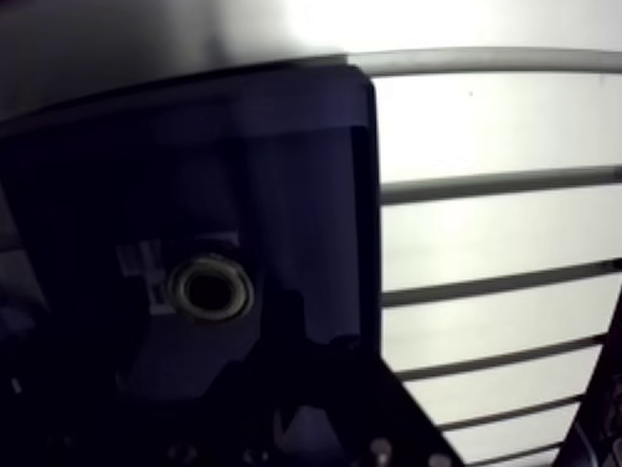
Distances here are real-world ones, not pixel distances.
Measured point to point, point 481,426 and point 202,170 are 216 millimeters apart.
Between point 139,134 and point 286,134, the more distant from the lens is point 286,134.
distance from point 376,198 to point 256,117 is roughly 44 millimeters
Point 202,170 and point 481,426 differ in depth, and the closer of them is point 202,170.
